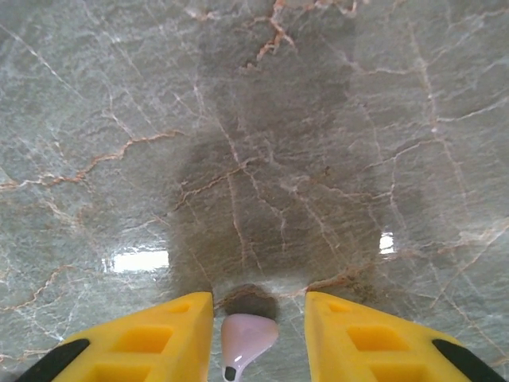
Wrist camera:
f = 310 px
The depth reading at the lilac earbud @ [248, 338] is 0.09 meters.
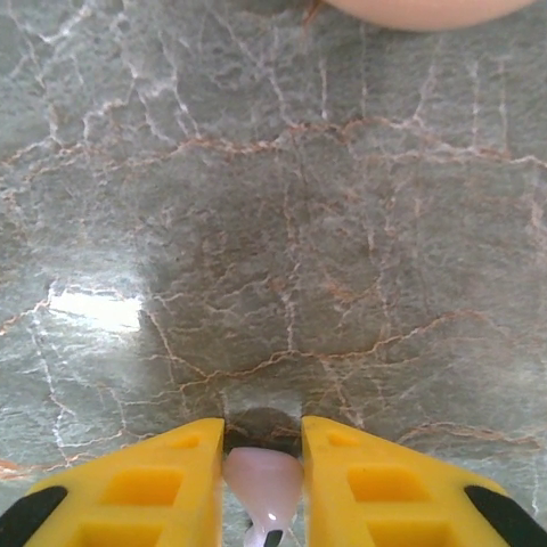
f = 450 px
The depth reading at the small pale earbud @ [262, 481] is 0.09 meters.
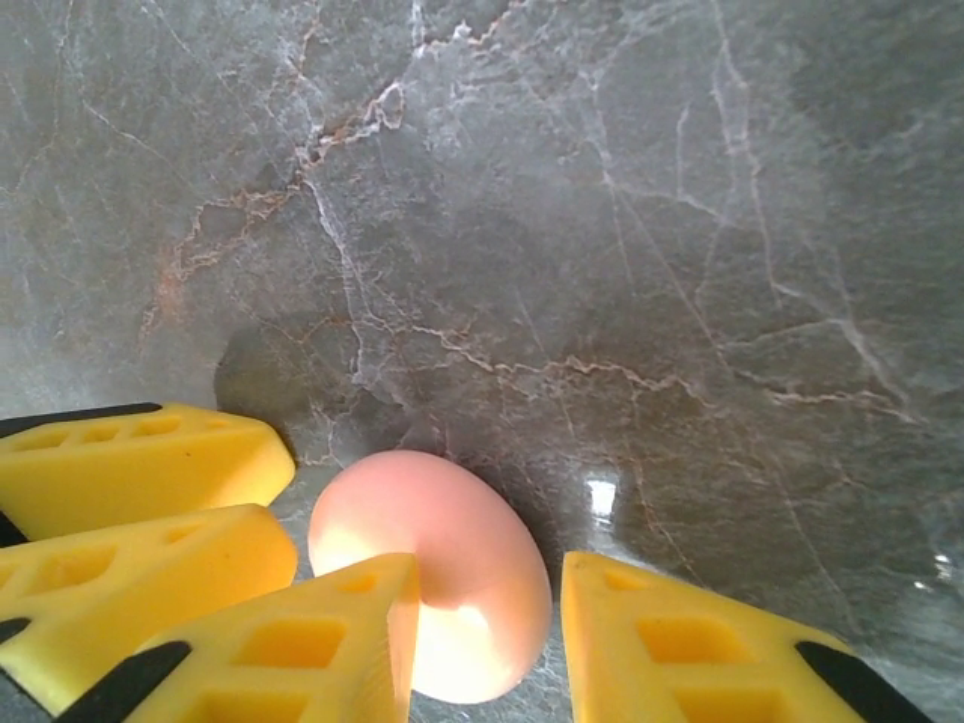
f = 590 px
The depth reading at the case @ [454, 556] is 0.09 meters.
